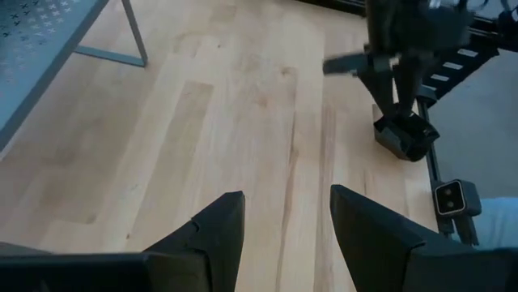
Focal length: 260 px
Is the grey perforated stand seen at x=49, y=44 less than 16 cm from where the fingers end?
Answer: no
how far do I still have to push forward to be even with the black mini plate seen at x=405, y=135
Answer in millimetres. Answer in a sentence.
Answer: The black mini plate seen at x=405, y=135 lies ahead of the gripper tips, along the gripper axis, by 298 mm.
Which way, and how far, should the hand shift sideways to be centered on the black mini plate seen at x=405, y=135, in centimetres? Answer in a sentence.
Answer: The arm's lateral step to align the jaws with the black mini plate seen at x=405, y=135 is 21.6 cm right.
